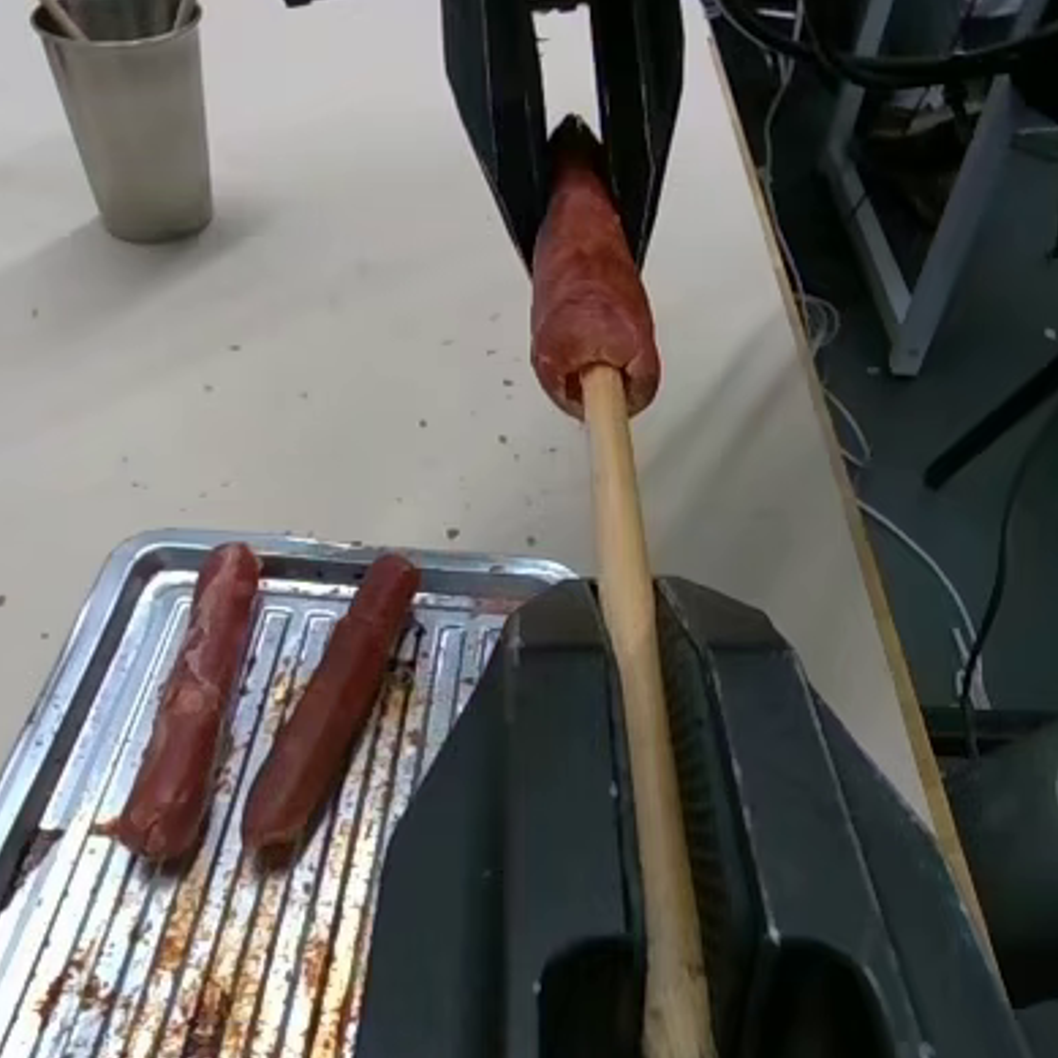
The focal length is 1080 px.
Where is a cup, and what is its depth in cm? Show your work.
Location: (126, 80)
Edge pixels: (70, 118), (203, 110)
Size in the image = √((203 − 70)² + (118 − 110)²) = 133 px
Actual size ≈ 5.1 cm
Distance from the camera = focal length × actual size / size in the image = 1080 × 5.1 / 133 = 41.4 cm
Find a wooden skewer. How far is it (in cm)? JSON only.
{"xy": [675, 1002], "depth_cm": 6.5}
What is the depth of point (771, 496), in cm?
37.2
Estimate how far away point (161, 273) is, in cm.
44.5
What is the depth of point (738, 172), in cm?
54.5
